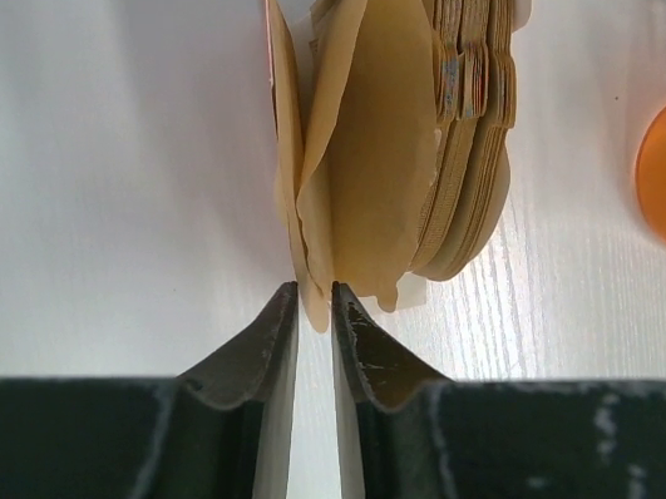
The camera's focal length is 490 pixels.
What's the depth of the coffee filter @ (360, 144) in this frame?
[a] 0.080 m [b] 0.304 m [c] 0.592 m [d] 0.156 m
[d]
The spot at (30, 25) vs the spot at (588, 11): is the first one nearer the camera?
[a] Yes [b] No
[a]
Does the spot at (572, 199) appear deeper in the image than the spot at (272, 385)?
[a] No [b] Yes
[b]
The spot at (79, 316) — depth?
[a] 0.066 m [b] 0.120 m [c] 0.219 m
[c]
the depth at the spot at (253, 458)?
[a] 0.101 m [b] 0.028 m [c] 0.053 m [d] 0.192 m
[c]
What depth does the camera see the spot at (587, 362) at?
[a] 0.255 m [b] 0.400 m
[a]
